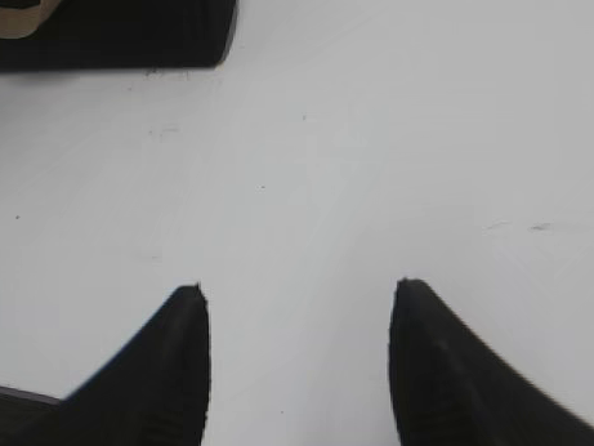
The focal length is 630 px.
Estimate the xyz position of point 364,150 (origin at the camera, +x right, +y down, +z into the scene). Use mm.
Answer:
(45, -49, 418)

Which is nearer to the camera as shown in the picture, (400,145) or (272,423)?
(272,423)

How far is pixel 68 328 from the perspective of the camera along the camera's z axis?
0.352 m

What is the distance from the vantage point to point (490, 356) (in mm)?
93

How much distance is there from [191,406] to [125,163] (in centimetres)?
33.3

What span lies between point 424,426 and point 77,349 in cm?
28.4

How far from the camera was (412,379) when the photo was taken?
4.11 inches

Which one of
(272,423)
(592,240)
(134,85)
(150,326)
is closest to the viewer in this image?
(150,326)

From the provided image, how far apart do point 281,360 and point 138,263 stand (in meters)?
0.103

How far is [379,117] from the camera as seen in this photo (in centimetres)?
43.3

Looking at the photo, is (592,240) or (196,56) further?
(196,56)

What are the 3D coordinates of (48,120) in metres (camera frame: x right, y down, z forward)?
(-0.169, -0.070, 0.434)

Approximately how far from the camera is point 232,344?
346 millimetres

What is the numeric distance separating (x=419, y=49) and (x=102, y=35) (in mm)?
227

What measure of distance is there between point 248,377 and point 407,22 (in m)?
0.300

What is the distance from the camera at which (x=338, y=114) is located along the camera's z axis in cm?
43.6

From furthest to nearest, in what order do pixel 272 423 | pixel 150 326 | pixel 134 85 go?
pixel 134 85 > pixel 272 423 > pixel 150 326

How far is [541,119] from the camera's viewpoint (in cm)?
43.1

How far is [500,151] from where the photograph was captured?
1.366 feet

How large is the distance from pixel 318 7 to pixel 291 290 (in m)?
0.248

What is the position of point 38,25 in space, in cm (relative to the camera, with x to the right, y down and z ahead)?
(-16.6, -12.7, 40.7)

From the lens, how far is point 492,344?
345 mm

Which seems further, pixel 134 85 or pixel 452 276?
pixel 134 85
